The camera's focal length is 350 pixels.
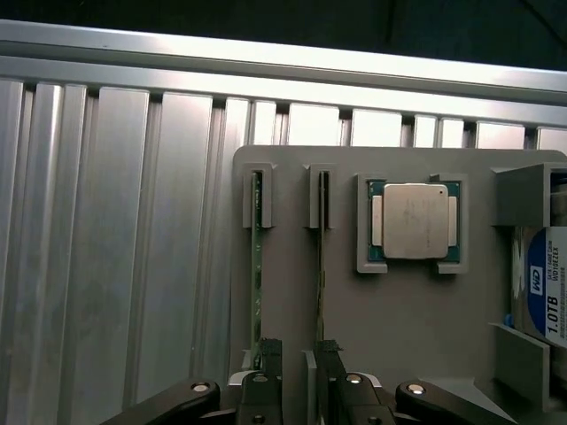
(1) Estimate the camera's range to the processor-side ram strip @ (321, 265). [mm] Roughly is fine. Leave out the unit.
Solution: 197
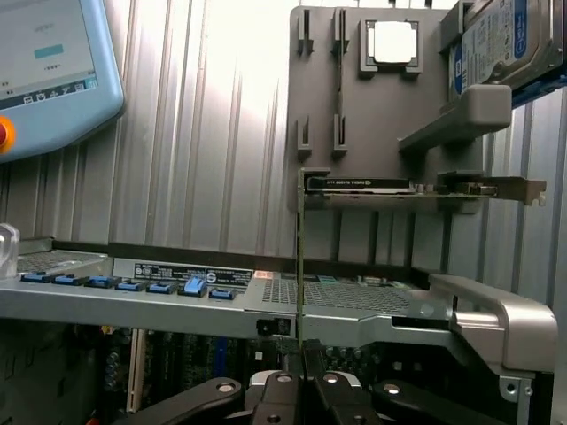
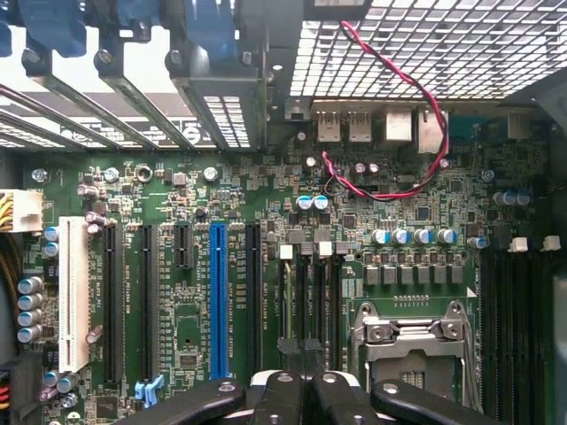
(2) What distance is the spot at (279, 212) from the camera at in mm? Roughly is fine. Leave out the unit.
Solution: 211
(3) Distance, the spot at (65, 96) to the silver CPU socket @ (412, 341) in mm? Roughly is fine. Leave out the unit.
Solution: 209
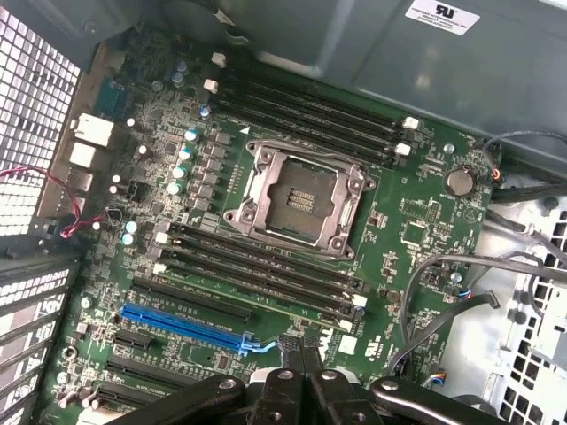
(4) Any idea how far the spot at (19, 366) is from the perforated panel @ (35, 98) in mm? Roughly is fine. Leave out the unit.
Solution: 172
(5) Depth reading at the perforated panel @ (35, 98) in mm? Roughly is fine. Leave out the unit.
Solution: 193
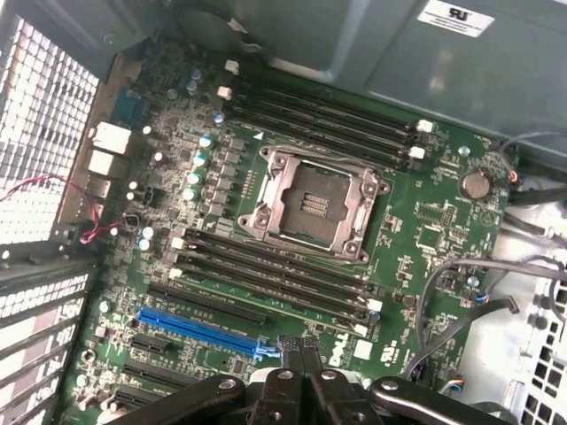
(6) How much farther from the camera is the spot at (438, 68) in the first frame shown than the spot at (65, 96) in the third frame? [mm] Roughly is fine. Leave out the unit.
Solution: 103
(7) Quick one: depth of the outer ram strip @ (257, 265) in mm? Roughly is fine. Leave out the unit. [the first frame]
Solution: 198
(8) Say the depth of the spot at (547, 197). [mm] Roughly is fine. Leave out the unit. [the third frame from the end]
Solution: 219
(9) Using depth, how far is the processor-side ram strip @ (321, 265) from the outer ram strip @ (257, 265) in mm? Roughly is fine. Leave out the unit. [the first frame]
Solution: 36
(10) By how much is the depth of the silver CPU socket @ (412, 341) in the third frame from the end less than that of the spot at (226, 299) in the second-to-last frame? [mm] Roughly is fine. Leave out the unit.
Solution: 59
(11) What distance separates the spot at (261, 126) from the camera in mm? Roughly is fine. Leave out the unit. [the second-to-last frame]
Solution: 265
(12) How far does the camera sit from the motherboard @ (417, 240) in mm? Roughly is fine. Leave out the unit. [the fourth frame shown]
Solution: 272
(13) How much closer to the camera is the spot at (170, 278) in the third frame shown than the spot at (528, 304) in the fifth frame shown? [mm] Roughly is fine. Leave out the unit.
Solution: 77
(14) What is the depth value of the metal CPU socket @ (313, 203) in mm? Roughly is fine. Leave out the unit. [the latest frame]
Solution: 266
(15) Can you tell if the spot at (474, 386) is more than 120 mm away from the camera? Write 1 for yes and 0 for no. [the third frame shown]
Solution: 1
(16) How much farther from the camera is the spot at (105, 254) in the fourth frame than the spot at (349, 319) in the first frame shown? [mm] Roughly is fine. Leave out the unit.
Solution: 51
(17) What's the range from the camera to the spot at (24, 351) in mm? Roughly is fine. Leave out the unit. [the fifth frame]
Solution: 207
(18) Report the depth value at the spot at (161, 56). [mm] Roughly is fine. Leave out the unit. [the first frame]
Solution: 217
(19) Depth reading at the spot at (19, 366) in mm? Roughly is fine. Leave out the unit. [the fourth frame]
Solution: 227
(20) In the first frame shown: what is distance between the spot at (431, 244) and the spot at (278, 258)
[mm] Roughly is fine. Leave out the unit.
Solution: 89
